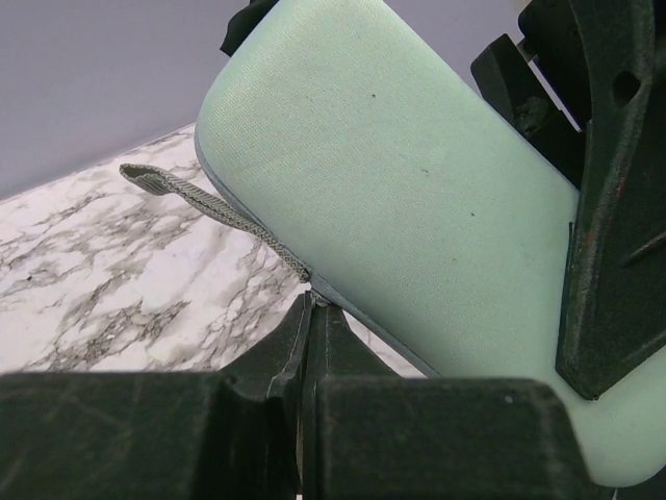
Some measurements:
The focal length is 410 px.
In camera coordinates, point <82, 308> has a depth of 0.473 m.
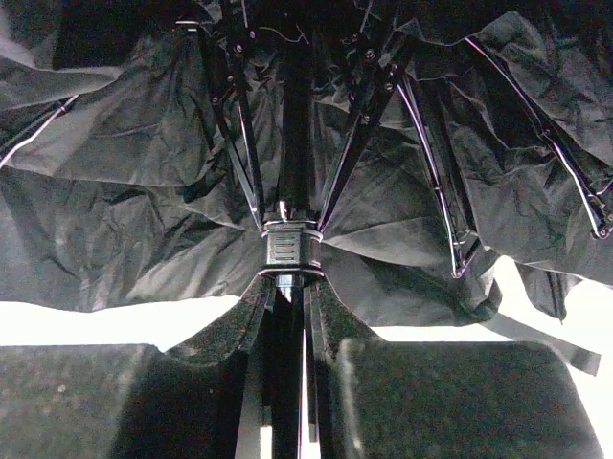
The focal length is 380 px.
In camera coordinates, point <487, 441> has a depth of 0.029 m.
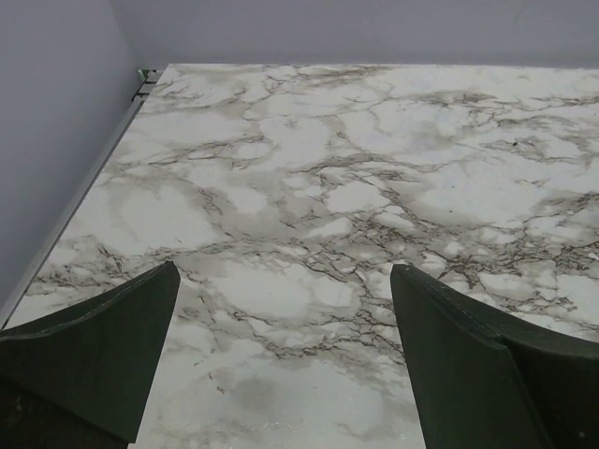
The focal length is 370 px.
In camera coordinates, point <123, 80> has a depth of 0.494 m.
